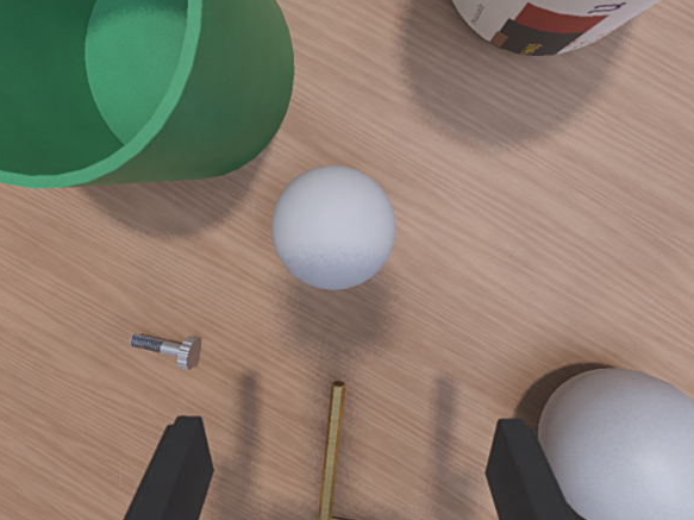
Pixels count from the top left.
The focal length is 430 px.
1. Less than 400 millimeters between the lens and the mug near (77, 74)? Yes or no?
Yes.
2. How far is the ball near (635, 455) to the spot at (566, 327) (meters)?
Approximately 0.056 meters.
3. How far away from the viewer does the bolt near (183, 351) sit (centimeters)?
Approximately 18.4 centimeters.
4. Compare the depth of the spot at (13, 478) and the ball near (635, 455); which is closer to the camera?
The ball near (635, 455).
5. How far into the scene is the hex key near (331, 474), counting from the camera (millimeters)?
Approximately 197 millimeters.
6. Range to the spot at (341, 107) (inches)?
Approximately 6.6 inches.
